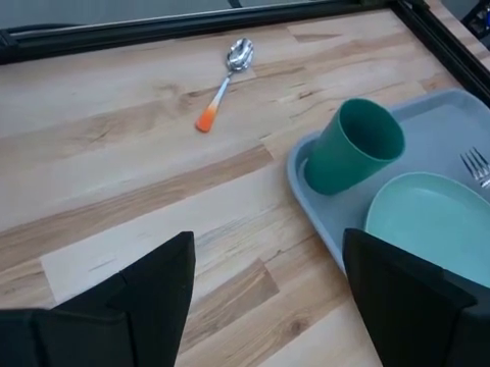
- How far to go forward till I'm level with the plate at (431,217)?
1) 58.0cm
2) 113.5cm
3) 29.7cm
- 3
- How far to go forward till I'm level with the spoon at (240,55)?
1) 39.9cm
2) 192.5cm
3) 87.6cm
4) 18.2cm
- 1
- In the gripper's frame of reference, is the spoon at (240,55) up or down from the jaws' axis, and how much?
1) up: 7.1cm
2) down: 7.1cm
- 1
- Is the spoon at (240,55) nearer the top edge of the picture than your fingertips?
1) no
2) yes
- 2
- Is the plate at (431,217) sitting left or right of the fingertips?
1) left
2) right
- 2
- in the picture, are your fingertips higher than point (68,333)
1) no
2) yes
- 2
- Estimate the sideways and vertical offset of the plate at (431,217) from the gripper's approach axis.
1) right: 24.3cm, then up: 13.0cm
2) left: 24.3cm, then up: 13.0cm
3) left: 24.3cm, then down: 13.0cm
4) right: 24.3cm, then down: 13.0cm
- 4
